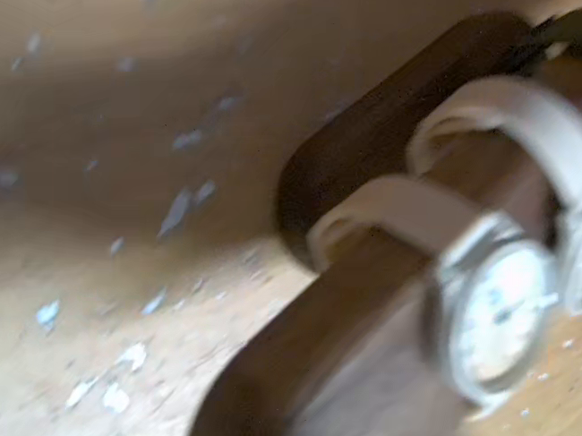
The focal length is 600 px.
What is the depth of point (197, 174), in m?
0.18
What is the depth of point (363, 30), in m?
0.21
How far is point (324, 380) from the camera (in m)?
0.11
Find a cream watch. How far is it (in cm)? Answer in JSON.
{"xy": [492, 267], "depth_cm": 12.1}
